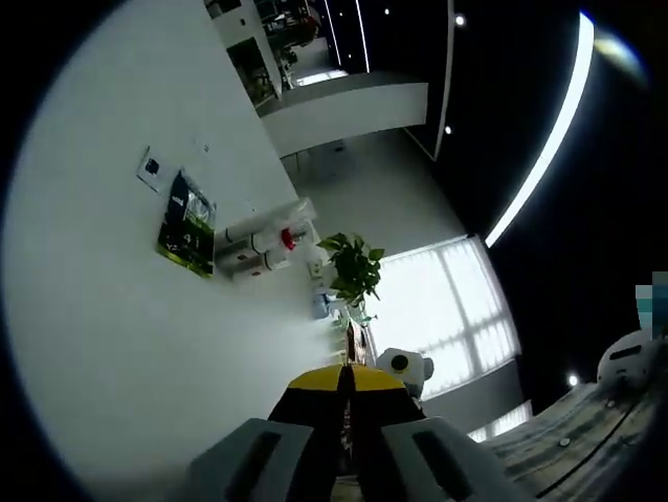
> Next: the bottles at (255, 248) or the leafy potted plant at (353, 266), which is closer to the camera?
The bottles sits closer.
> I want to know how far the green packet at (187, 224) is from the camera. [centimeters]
The camera is 28.1 cm from the green packet at (187, 224).
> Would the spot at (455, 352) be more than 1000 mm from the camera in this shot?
yes
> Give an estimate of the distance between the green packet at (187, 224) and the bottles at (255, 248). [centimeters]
Best guess: 11.8 cm.
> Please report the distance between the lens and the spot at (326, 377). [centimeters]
The depth is 9.1 cm.
